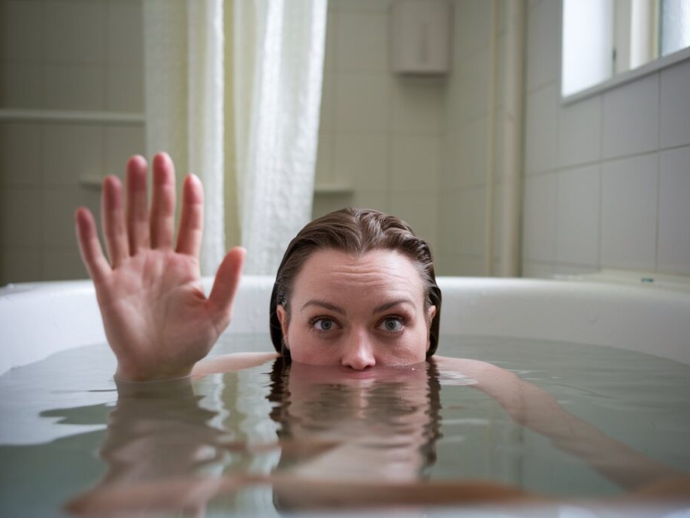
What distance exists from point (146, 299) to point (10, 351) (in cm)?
45

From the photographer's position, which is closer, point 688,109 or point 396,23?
point 688,109

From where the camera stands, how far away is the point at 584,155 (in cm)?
217

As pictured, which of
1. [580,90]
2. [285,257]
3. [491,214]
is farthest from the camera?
[491,214]

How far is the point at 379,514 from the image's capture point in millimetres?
556

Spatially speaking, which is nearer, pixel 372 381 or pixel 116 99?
pixel 372 381

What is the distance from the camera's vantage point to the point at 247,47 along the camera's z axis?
7.50 feet

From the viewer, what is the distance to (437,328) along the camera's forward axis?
1311 millimetres

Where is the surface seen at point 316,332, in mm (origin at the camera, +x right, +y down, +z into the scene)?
(-41, 106, 1109)

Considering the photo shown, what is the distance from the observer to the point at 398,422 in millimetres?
842

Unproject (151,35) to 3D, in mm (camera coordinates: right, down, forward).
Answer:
(-555, -640, 2207)

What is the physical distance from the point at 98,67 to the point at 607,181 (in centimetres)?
215

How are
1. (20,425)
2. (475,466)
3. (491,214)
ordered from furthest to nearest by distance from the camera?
(491,214)
(20,425)
(475,466)

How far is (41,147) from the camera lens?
3.18m

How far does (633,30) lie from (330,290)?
1465 mm

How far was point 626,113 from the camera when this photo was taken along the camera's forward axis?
1.93 metres

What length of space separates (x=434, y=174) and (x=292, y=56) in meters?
1.28

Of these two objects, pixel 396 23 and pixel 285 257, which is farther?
pixel 396 23

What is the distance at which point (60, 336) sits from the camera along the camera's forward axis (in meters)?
1.49

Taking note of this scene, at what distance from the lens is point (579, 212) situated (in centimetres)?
219

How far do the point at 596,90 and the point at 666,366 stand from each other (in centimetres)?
100

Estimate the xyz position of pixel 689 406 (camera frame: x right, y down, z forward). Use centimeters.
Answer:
(45, 19, 100)

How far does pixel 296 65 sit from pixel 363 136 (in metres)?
1.07
